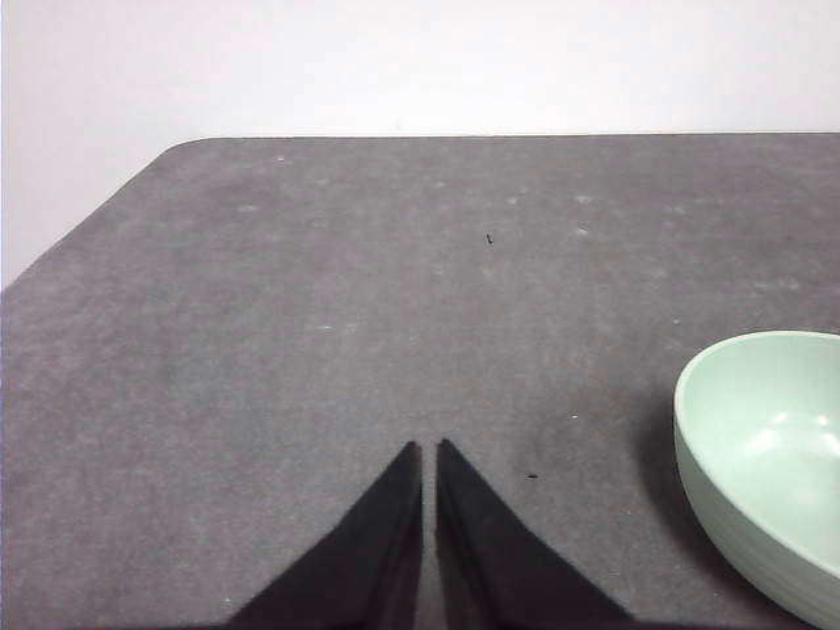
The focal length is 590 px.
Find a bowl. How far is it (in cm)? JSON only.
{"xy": [768, 460], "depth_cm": 26.9}
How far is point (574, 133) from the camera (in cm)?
71.7
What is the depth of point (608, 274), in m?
0.431
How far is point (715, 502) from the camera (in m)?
0.208
